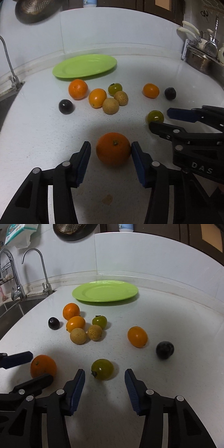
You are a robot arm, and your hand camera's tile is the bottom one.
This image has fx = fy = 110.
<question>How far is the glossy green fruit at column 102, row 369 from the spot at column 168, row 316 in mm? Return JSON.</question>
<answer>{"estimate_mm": 225}</answer>
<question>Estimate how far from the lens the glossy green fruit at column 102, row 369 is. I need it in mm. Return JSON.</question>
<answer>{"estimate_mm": 122}</answer>
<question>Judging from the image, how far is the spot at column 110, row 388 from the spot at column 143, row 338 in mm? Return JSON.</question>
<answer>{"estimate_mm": 88}</answer>
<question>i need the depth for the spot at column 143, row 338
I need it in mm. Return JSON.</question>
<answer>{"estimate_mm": 161}</answer>
